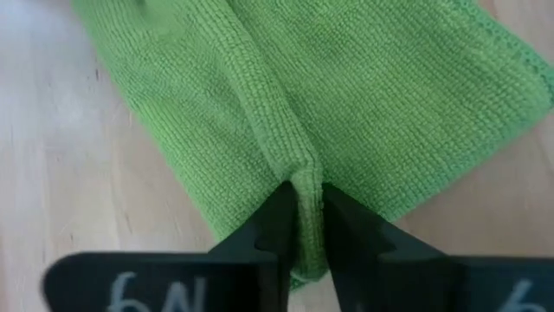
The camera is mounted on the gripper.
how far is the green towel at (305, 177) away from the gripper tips Roughly 1.4 cm.
